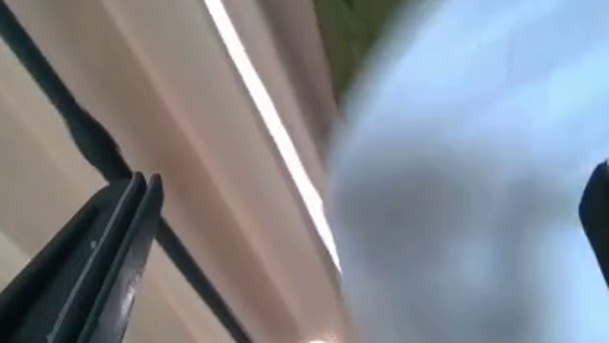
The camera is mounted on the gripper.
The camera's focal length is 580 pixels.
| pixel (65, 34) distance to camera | 70.3 cm |
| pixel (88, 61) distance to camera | 73.3 cm |
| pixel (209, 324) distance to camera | 108.3 cm |
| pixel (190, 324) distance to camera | 109.9 cm |
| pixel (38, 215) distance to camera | 83.2 cm |
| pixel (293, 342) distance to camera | 123.7 cm |
